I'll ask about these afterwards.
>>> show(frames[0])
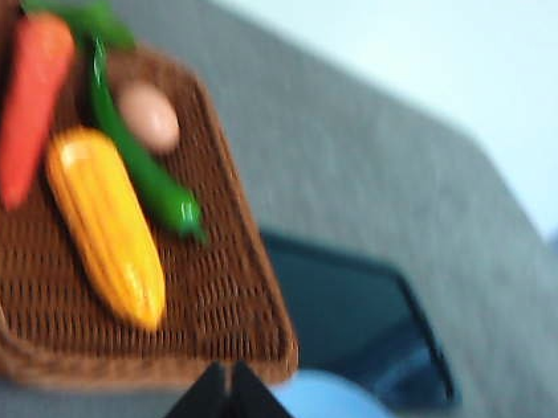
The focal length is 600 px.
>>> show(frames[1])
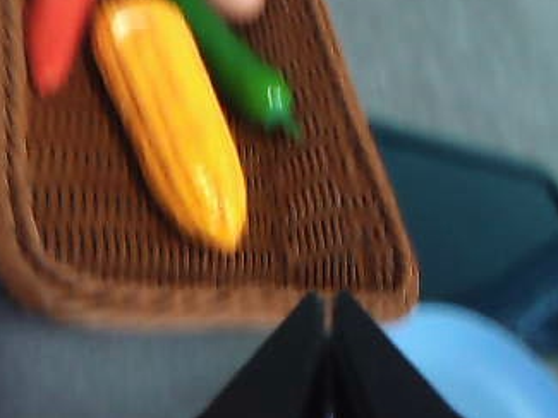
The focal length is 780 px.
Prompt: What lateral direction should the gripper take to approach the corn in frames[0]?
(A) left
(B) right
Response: (A)

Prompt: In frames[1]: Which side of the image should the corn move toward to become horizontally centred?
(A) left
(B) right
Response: (B)

